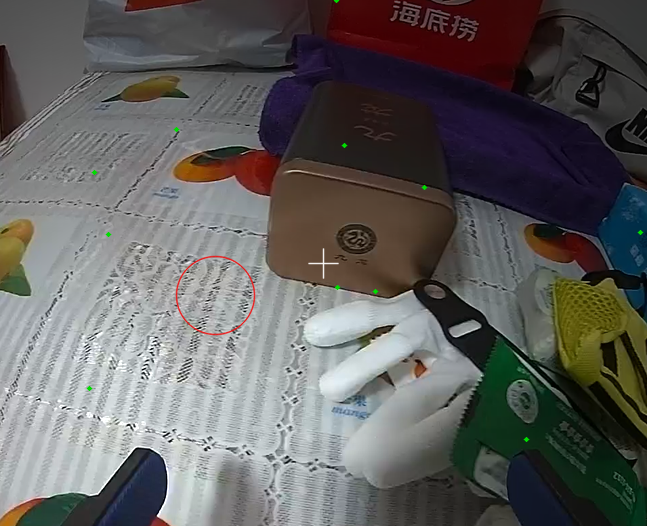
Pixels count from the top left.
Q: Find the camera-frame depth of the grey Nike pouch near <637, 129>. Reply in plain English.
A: Seen from the camera, the grey Nike pouch near <637, 129> lies at a depth of 40.9 cm.
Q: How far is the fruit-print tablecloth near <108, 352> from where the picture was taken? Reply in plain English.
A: Relative to the camera, the fruit-print tablecloth near <108, 352> sits at a depth of 16.0 cm.
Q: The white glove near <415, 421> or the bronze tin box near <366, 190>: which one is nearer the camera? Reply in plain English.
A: Weighing the white glove near <415, 421> against the bronze tin box near <366, 190> for camera distance, the nearer is the white glove.
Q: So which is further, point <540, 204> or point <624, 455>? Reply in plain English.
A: As for point <540, 204> and point <624, 455>, the farther away is point <540, 204>.
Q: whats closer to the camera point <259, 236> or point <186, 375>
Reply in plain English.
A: From the camera's viewpoint, the closer of point <259, 236> and point <186, 375> is point <186, 375>.
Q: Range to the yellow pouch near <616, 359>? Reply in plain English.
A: The yellow pouch near <616, 359> sits 14.2 cm from the camera.
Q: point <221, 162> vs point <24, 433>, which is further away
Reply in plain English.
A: In this photo, of point <221, 162> and point <24, 433>, the more distant one is point <221, 162>.
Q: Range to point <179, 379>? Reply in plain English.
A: Point <179, 379> appears at a camera distance of 15.7 cm.
